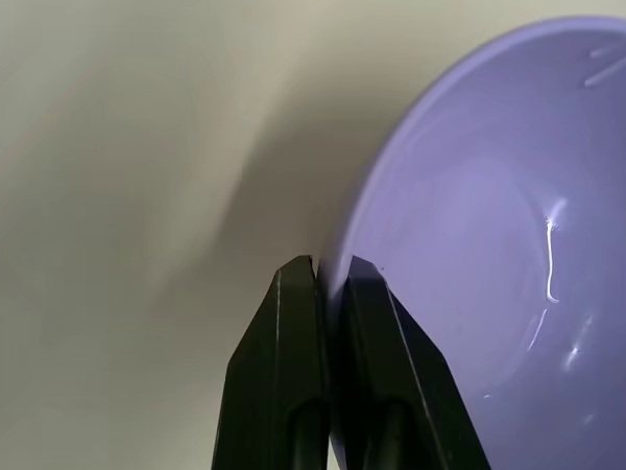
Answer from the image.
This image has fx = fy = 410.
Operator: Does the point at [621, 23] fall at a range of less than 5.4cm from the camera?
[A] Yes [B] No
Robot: [B]
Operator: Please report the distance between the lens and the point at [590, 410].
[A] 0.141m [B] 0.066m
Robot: [A]
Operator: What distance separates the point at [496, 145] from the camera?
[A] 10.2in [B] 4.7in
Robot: [B]
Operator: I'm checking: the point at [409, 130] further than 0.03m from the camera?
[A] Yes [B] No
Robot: [A]
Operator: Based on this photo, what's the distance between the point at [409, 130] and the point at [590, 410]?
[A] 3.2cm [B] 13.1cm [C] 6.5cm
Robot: [B]
